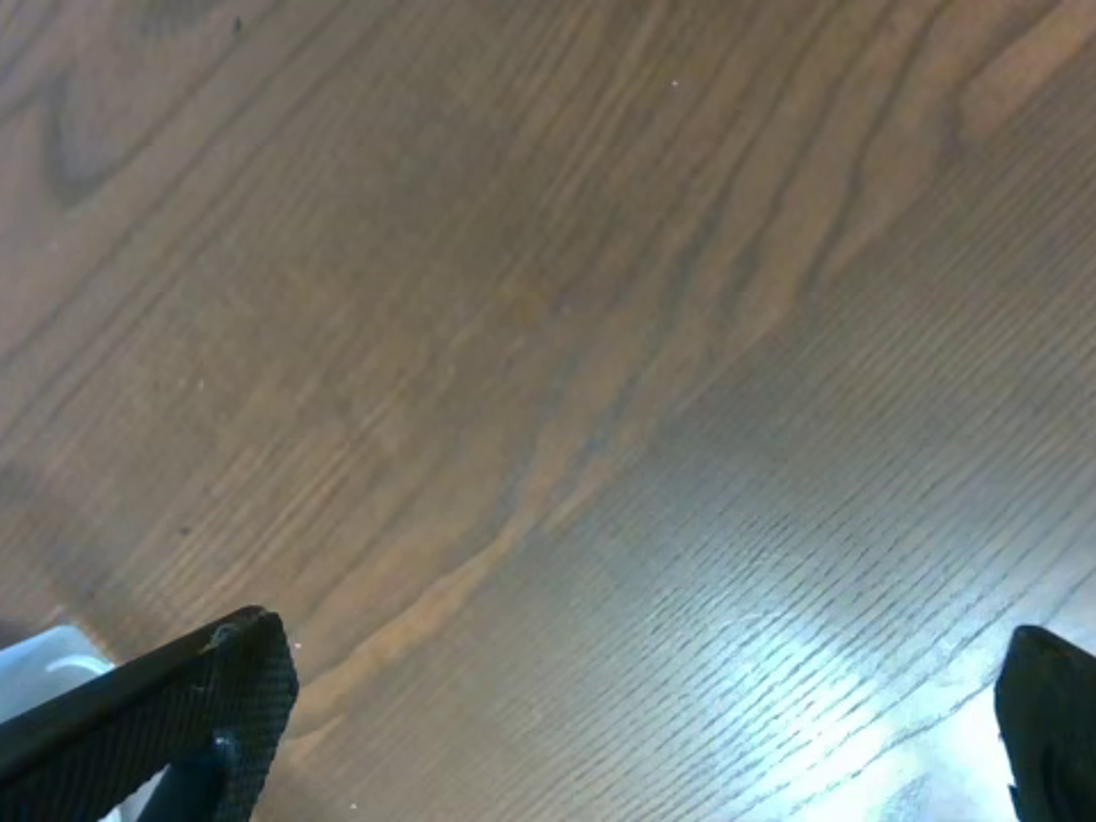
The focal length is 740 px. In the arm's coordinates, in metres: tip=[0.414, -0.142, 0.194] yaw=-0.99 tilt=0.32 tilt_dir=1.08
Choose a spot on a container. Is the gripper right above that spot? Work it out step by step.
Container: pixel (3, 688)
Going straight down, the gripper lands at: (717, 420)
Gap right in the picture ≈ -0.334 m
Gap up in the picture ≈ -0.136 m
Picture right, in the arm's axes = (cos(yaw), sin(yaw)) = (cos(-0.99), sin(-0.99)) = (0.549, -0.836)
Picture up, in the arm's axes = (-sin(yaw), cos(yaw)) = (0.836, 0.549)
Move = gap right × picture right + gap up × picture up = -0.334 × (0.549, -0.836) + (-0.136) × (0.836, 0.549) = (-0.297, 0.205) m
Target = tip + move = (0.414, -0.142) + (-0.297, 0.205) = (0.117, 0.063) m
Length of the move = √((-0.297)² + 0.205²) = 0.361 m
Lined up (within 0.02 m)? 0.361 ≥ 0.02, so no
